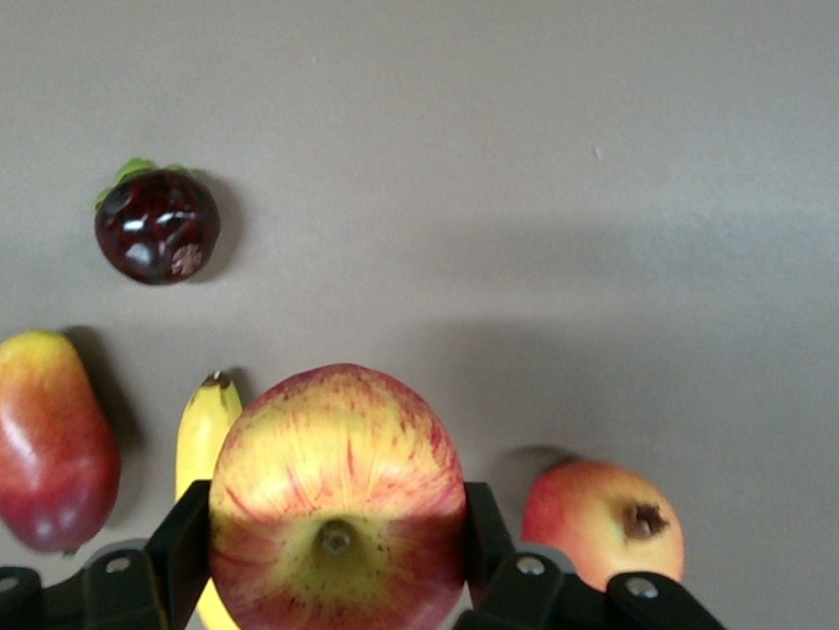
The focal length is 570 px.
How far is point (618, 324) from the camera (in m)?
0.316
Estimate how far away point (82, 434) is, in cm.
29.7
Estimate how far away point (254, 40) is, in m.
0.308
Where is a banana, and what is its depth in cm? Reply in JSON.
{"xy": [213, 409], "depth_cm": 30.1}
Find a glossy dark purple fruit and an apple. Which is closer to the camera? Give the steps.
Glossy dark purple fruit: pixel (157, 221), depth ≈ 27.2 cm
Apple: pixel (336, 551), depth ≈ 13.6 cm
Depths: 13.6 < 27.2
Answer: apple
